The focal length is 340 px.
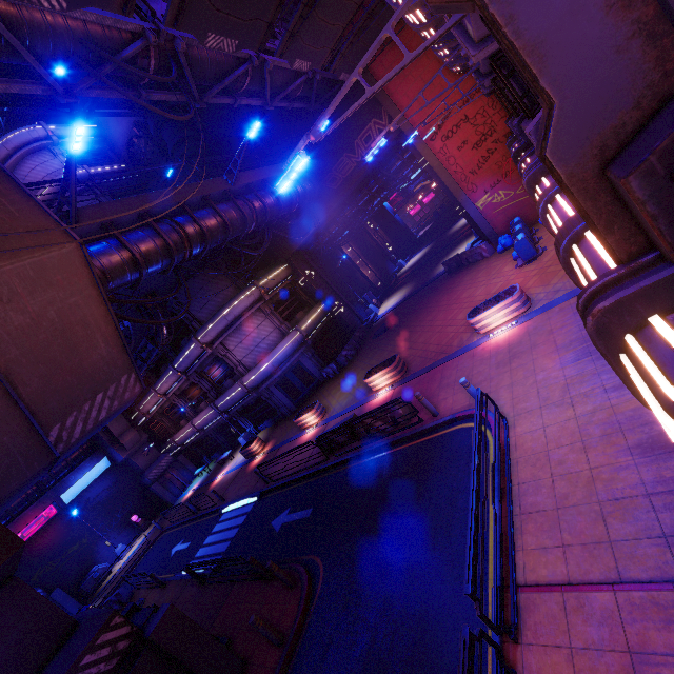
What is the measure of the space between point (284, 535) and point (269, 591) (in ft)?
7.93

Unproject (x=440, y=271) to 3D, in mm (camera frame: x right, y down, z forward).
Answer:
(8306, -5270, 26984)

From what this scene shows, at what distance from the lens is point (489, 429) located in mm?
9477

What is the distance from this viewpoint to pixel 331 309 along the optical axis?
29953mm

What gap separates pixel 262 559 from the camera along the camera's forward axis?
12945 mm

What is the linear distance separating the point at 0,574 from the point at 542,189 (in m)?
13.3

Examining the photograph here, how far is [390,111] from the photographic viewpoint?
18.8 meters

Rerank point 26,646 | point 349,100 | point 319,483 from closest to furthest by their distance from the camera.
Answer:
point 26,646 → point 319,483 → point 349,100

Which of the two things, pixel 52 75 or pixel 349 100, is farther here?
pixel 349 100

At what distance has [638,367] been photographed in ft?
5.72

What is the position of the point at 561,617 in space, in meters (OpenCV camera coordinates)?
(3.34, 4.17, 5.01)

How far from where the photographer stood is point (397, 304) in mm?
28531

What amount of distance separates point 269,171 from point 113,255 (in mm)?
11592

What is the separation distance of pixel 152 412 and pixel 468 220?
108 feet

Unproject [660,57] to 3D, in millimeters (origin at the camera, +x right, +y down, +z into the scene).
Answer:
(1474, -1273, 1534)

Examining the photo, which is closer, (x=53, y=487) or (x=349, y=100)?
(x=349, y=100)

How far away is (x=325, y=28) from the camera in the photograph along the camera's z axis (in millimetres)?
12633

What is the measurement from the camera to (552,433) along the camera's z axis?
7613mm

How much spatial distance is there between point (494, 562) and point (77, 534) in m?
38.1

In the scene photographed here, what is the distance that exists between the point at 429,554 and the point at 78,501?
36.5 m

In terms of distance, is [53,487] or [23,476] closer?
[23,476]

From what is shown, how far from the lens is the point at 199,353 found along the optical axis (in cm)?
2572

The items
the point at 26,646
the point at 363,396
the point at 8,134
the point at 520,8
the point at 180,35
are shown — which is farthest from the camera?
the point at 8,134
